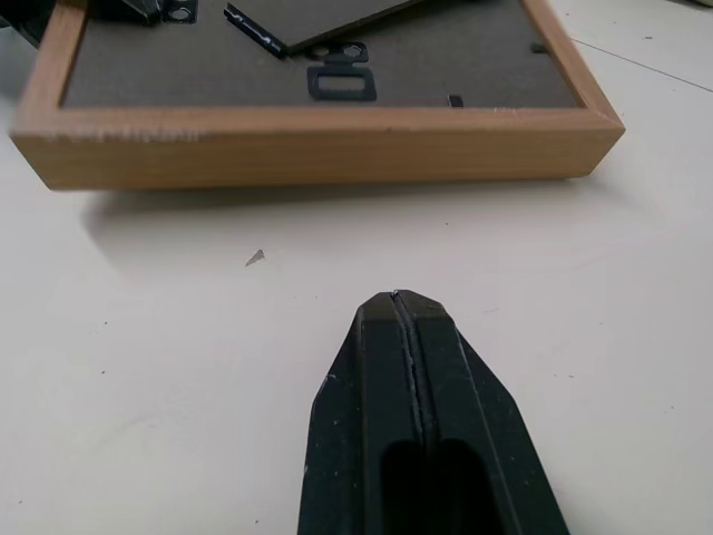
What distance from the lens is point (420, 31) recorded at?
15.0 cm

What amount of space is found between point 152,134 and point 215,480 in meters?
0.082

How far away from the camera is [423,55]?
5.64 inches

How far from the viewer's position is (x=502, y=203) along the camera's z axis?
5.77 inches

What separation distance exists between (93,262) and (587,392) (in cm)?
13.1

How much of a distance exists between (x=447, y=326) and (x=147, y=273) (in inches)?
3.29

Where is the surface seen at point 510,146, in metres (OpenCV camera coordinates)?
(0.048, -0.036, 0.131)

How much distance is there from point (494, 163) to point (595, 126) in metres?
0.032

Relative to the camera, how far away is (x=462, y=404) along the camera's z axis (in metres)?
0.062

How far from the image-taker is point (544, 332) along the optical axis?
0.112 metres

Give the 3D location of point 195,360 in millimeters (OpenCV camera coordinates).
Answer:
(-37, 22, 103)

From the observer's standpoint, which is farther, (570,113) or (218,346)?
(570,113)

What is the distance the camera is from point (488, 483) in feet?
0.178

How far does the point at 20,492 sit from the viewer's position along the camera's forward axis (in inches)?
3.33

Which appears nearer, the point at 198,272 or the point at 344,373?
the point at 344,373

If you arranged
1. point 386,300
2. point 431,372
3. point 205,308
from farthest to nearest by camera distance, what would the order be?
point 205,308, point 386,300, point 431,372

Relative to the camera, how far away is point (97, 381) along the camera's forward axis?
9.9 cm

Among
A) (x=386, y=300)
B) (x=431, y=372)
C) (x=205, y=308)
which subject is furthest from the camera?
(x=205, y=308)

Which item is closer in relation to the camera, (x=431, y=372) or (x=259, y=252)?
(x=431, y=372)

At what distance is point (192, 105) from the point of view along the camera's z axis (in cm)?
11.8

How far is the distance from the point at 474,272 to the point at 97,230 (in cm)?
11.0

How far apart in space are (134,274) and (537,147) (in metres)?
0.123

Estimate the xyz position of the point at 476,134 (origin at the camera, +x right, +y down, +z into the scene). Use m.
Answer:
(0.036, -0.038, 0.125)
